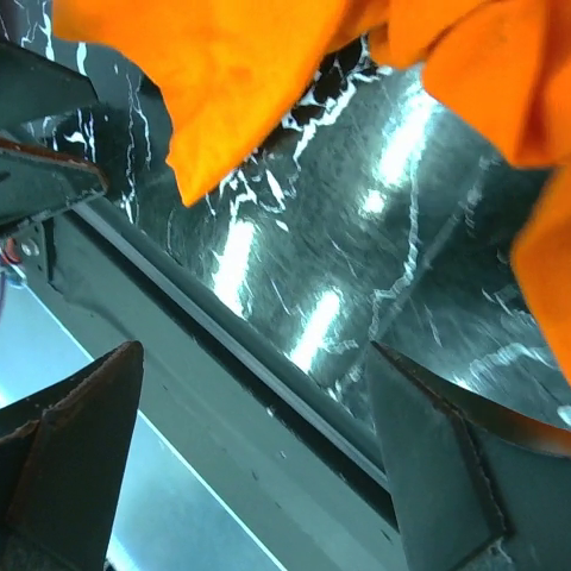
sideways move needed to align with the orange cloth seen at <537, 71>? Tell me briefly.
Close to 66 millimetres to the right.
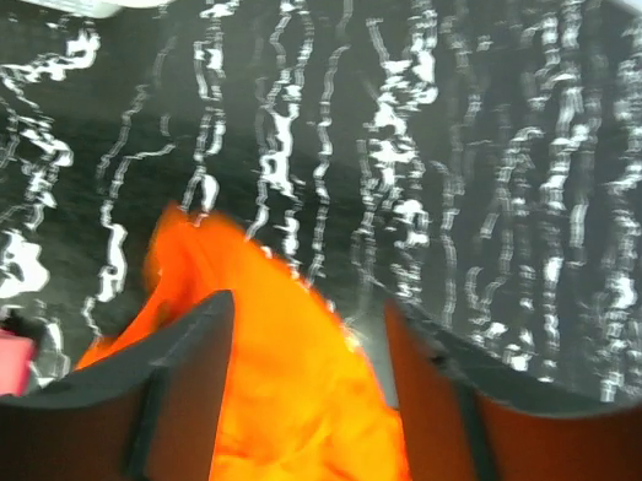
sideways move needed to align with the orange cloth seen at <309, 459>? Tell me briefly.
Close to 3 millimetres to the left.
